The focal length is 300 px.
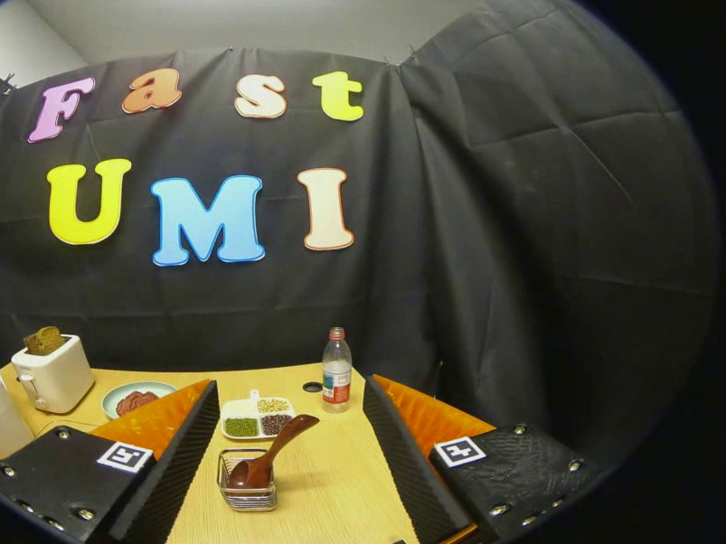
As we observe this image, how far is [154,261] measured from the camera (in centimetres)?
70.9

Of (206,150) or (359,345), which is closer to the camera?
(206,150)

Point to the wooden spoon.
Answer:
[269, 454]

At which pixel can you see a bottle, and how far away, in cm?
(336, 370), 55.6 cm

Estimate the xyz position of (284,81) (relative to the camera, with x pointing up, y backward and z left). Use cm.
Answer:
(81.1, -84.6, 24.1)

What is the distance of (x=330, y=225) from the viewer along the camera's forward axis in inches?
37.05

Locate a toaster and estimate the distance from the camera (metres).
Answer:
[53, 371], 0.311 metres

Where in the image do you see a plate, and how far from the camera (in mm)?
(112,402), 414 mm

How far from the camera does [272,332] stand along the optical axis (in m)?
0.879

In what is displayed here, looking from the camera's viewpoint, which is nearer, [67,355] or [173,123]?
[67,355]

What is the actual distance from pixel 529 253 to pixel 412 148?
1.949ft

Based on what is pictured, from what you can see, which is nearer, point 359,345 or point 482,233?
point 482,233

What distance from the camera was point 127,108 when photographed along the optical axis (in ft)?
1.972

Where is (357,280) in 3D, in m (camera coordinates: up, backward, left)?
(-0.033, -0.988, 0.017)

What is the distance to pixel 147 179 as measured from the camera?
682 millimetres

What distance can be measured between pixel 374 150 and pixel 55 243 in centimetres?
118.0

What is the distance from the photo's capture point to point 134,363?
676 millimetres

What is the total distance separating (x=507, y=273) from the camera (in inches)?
28.27

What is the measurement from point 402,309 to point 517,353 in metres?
0.418

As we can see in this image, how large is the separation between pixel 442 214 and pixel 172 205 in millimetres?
842

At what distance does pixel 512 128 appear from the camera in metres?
0.623
